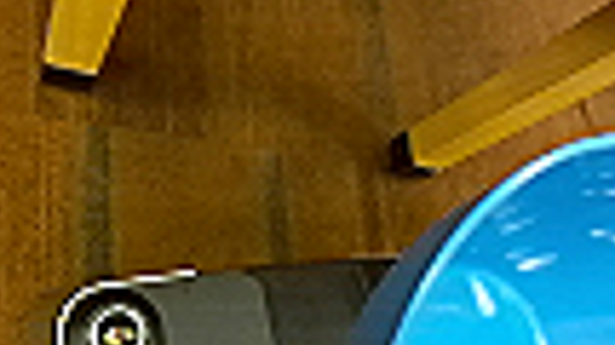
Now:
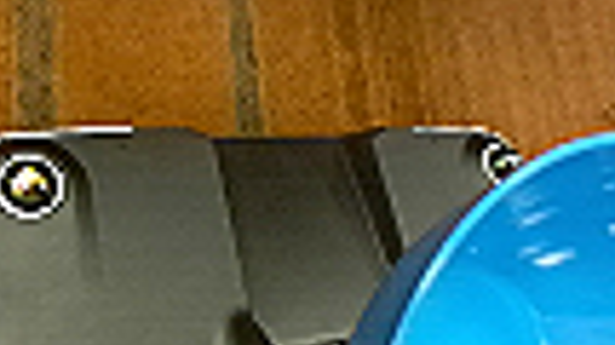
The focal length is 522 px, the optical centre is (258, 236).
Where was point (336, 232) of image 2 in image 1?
out of view
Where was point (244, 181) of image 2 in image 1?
[283, 309]
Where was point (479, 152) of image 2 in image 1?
hidden
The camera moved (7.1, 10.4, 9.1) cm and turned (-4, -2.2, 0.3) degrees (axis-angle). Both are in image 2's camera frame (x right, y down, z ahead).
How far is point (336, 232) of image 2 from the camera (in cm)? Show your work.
In image 1: out of view, so can't triangulate
Depth ~ 57.0 cm
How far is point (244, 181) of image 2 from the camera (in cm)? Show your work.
In image 1: (283, 309)
Lens distortion: small
Corrected for the turn = (283, 309) rotated by (4, 2.2, -0.3) degrees = (303, 272)
Shift in y = 272 - 181 = 91 px
Pixels from centre = 272 - 236 = 36 px
Depth = (focal length * move down - pixels from centre * move ahead) / shift = (522 * 10.4 - 36 * 9.1) / 91 = (5428.8 - 327.6) / 91 = 5101.2 / 91 = 56.1 cm
